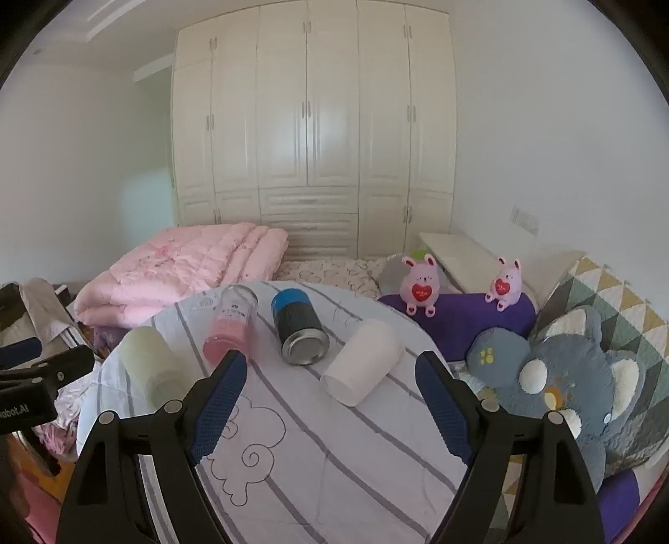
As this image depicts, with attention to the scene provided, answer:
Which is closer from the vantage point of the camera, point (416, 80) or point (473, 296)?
point (473, 296)

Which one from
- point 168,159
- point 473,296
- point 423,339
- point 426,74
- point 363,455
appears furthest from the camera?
point 168,159

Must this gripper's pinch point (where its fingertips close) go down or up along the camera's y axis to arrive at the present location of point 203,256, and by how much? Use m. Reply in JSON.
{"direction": "up", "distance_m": 0.181}

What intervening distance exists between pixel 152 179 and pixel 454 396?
11.986 feet

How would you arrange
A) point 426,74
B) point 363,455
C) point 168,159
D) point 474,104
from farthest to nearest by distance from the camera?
point 168,159
point 426,74
point 474,104
point 363,455

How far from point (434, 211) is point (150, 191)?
3.231 metres

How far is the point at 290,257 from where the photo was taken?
2.117 m

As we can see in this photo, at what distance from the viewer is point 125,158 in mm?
1999

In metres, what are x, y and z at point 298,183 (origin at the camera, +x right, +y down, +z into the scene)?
(-0.236, -0.791, 1.851)

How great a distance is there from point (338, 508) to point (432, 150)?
6.891ft

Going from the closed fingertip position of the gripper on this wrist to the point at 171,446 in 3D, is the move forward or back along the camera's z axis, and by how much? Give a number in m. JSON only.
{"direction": "back", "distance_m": 0.078}

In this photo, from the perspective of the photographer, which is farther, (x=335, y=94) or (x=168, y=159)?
(x=168, y=159)

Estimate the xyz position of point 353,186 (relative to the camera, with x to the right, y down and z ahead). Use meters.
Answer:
(0.180, -0.764, 1.852)

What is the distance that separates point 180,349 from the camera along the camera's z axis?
13.80 inches

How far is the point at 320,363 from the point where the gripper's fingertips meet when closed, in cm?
22.3

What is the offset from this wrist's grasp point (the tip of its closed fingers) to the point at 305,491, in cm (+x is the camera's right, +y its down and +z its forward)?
(-2.4, 15.2, 5.4)

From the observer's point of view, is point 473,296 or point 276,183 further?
point 276,183

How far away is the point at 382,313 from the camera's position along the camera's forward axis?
44.3cm

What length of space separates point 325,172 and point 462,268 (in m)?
1.212

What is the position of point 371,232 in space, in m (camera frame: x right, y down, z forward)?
(0.328, -0.440, 2.009)

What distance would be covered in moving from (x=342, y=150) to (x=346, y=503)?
1.968m

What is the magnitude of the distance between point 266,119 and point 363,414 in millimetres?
2013

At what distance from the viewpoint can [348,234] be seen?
2026 mm

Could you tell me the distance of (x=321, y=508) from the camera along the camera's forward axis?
167 mm

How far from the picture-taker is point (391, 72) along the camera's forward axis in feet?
4.574

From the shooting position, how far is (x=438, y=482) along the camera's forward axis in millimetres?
179

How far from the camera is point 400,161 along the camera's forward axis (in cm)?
173.7
